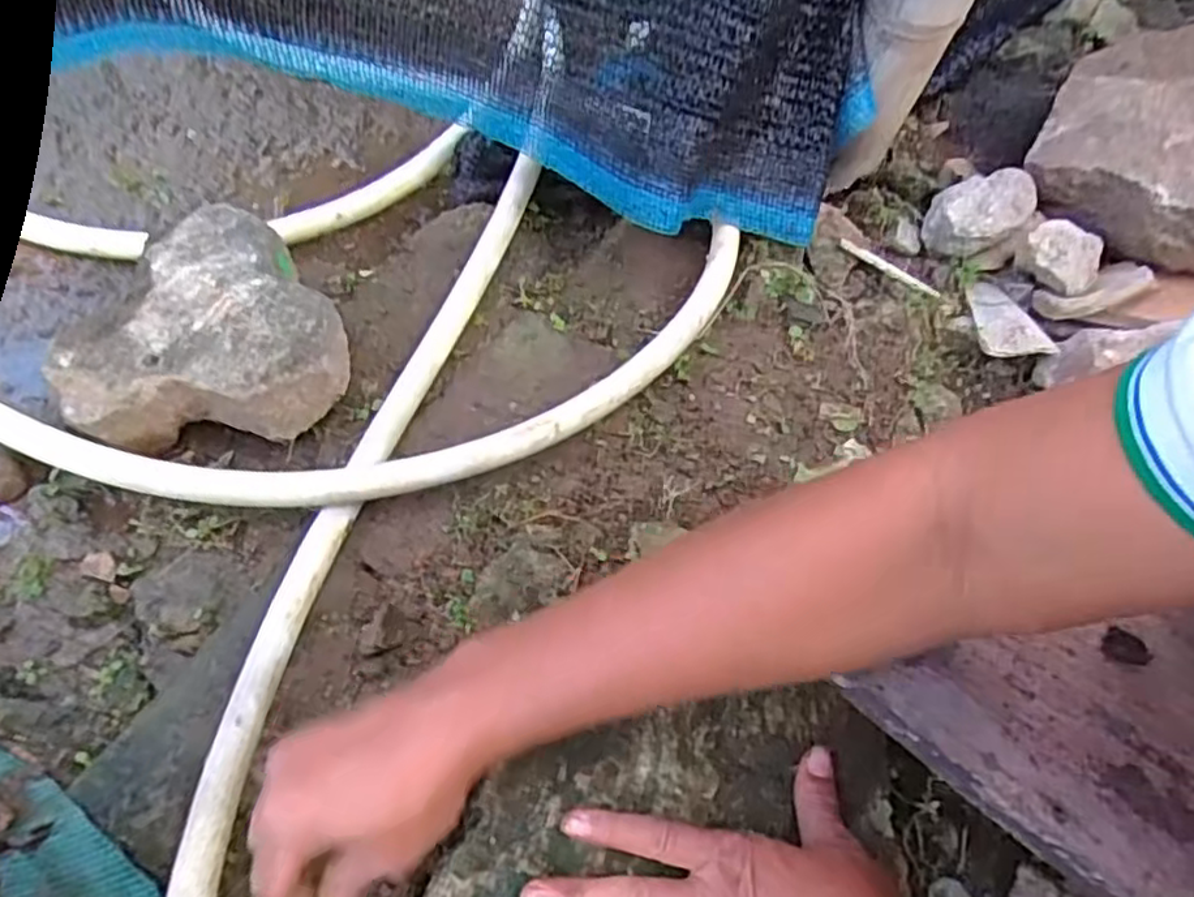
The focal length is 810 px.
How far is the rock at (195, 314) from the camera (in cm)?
51.5
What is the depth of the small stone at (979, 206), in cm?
57.9
